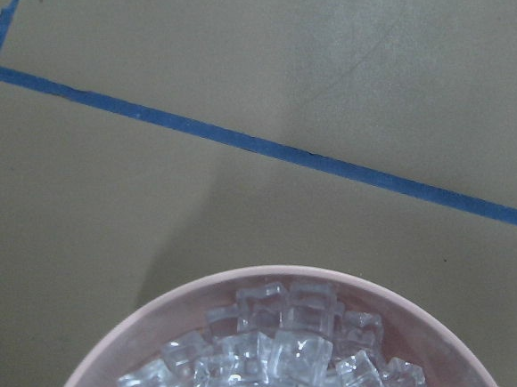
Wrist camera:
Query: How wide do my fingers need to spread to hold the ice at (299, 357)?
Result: approx. 1.1 inches
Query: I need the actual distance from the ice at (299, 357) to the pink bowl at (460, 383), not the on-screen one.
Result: approx. 2.8 inches
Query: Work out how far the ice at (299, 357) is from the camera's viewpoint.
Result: approx. 7.7 inches
